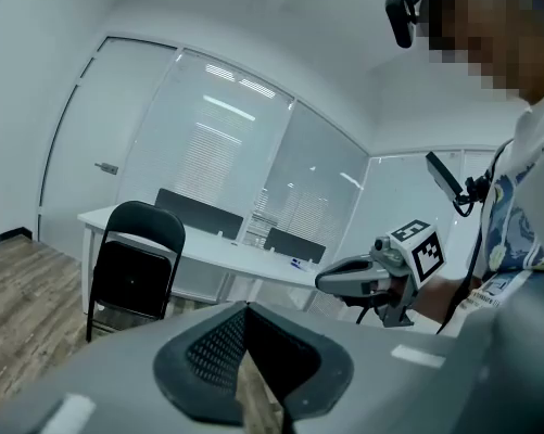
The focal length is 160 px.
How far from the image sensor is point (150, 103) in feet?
3.42

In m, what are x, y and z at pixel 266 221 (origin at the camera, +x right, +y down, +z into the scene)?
(-0.053, 0.048, 1.631)

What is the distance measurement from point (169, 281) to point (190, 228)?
61.8 cm

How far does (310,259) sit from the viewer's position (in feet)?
6.26

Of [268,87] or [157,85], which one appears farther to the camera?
[268,87]

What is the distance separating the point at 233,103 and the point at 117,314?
2.08 metres

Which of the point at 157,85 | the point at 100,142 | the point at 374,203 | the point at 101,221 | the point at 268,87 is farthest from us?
the point at 374,203

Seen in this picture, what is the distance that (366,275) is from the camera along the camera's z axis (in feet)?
0.69

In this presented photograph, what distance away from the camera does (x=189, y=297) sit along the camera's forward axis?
144.2 centimetres

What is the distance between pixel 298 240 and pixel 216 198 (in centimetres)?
97.6

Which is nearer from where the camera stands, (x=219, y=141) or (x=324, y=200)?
(x=219, y=141)

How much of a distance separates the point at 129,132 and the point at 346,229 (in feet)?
8.49

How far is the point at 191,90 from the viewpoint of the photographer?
3.834ft

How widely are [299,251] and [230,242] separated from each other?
807mm

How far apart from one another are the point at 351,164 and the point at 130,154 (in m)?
2.40

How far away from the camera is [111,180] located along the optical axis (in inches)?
39.50

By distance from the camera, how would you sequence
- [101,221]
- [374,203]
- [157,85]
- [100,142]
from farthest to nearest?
[374,203], [157,85], [100,142], [101,221]

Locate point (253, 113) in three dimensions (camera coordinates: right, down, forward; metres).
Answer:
(-0.150, -1.000, 1.429)

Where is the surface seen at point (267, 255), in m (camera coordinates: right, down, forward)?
(-0.036, 0.363, 1.514)

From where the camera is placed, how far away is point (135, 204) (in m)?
0.69

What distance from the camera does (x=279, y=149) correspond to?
1.58m

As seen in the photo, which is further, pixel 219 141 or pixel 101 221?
pixel 219 141

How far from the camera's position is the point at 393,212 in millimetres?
1615
